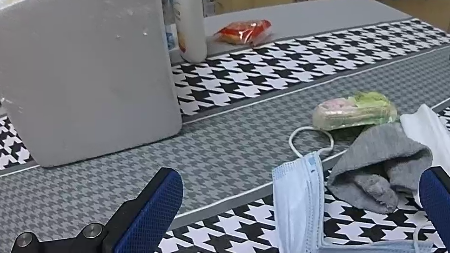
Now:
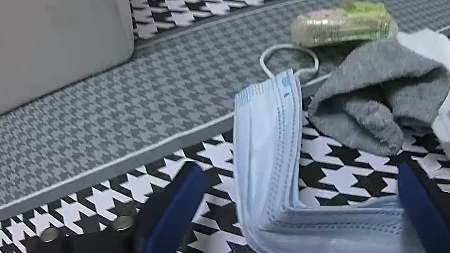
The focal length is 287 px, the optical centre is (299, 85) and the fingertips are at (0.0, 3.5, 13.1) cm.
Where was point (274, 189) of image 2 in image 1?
[309, 236]
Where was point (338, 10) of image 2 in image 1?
[349, 99]
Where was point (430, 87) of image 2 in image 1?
[417, 163]
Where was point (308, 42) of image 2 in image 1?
[326, 127]
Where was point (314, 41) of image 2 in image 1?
[331, 127]
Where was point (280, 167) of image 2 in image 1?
[312, 222]
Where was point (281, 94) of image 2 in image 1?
[308, 170]
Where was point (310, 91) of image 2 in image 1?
[328, 166]
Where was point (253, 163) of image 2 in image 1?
[291, 220]
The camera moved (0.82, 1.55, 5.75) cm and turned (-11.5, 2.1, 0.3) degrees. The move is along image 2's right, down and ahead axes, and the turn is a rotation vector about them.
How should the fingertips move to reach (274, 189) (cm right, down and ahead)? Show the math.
Same point in image 1: (309, 236)
Lens distortion: too large to triangulate
Depth by eye ≈ 10.6 cm
Right of the camera ≈ -1.0 cm
Down from the camera ≈ 4.0 cm
Offset = (right, down, depth) - fingertips = (-1.0, 4.0, 10.6) - (0.0, 3.5, 13.1) = (-1.0, 0.5, -2.5) cm
Would closing now pinch that exact spot? maybe
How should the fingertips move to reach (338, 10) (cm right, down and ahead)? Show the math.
Same point in image 1: (349, 99)
Lens distortion: too large to triangulate
Depth by eye ≈ 20.7 cm
Right of the camera ≈ 2.8 cm
Down from the camera ≈ -5.6 cm
Offset = (right, down, depth) - fingertips = (2.8, -5.6, 20.7) - (0.0, 3.5, 13.1) = (2.8, -9.1, 7.6) cm
Would closing now pinch that exact spot? no
